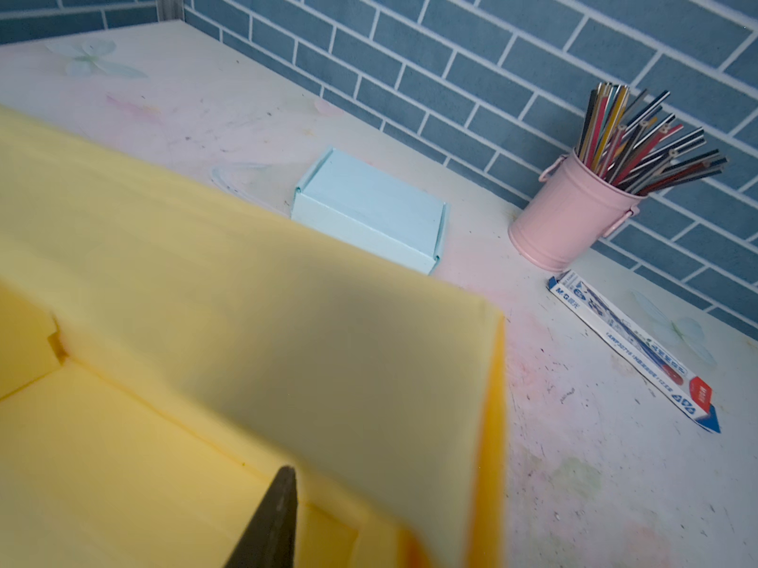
Suppose you trimmed away the left half of the picture. Would most of the pink cup remain? Answer: yes
Moving the pink cup away from the photo's centre by pushing: which side is the pusher on, left or right? Answer: left
